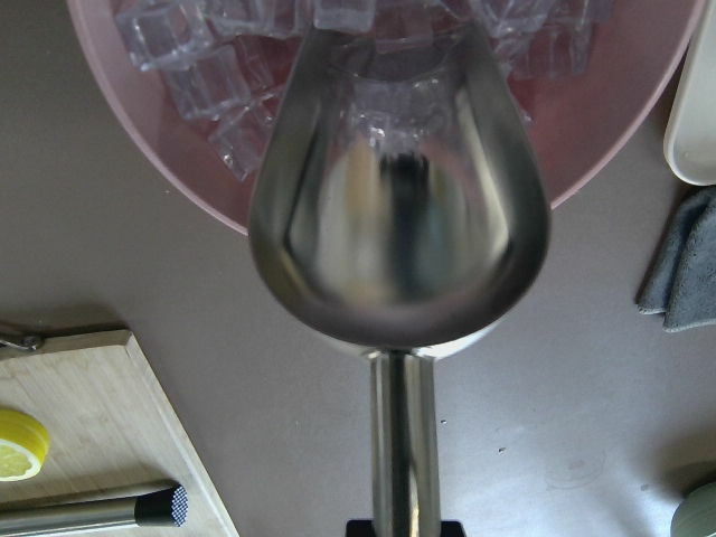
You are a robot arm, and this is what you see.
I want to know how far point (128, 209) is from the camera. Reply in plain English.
The range from the camera to point (128, 209) is 0.305 meters.
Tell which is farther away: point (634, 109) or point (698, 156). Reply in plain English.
In this photo, of point (634, 109) and point (698, 156), the more distant one is point (698, 156).
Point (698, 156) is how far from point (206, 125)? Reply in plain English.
From point (206, 125) to point (698, 156) it is 0.279 meters.
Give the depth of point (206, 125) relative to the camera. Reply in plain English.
The camera is separated from point (206, 125) by 0.207 meters.
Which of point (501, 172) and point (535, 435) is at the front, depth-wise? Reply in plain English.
Between point (501, 172) and point (535, 435), the one more in the foreground is point (501, 172).
